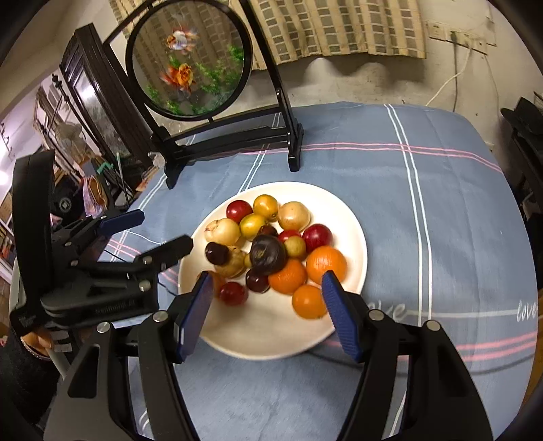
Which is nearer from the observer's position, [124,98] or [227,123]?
[227,123]

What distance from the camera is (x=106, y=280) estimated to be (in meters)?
0.094

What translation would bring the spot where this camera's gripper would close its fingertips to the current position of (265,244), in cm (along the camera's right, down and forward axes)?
(-0.5, -1.1, 10.1)

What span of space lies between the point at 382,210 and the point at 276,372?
252mm

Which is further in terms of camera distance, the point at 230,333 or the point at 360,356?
the point at 230,333

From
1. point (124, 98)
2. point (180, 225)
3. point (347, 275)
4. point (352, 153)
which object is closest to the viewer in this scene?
point (347, 275)

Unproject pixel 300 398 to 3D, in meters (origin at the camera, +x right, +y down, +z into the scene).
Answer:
(0.034, 0.191, 0.164)

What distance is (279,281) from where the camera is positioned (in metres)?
0.227

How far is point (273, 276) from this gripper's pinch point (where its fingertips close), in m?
0.105

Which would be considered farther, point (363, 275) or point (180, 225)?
point (180, 225)

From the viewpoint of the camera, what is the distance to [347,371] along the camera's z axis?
0.168m

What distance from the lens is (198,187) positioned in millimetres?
453

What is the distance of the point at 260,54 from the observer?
628 mm

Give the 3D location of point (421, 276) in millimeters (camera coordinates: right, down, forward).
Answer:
(180, 65, 193)

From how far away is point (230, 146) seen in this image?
1.518 feet

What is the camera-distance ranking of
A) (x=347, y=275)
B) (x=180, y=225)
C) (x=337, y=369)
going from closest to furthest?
(x=337, y=369)
(x=347, y=275)
(x=180, y=225)

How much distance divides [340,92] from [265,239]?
948mm

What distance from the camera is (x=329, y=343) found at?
0.640 ft

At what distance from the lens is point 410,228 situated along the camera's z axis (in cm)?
23.1

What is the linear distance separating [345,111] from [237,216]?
14.99 inches

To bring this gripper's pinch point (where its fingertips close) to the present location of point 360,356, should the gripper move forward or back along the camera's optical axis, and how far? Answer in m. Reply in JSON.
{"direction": "back", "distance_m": 0.066}

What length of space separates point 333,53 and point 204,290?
3.006 ft

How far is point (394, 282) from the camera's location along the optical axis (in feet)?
0.673

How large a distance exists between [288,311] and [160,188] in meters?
0.480

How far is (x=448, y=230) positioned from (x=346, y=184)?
17.7 cm

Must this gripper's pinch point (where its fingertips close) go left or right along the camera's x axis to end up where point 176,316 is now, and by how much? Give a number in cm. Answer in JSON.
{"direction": "left", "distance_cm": 4.2}

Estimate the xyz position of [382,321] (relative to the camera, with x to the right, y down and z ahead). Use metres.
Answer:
(0.048, 0.042, 0.071)
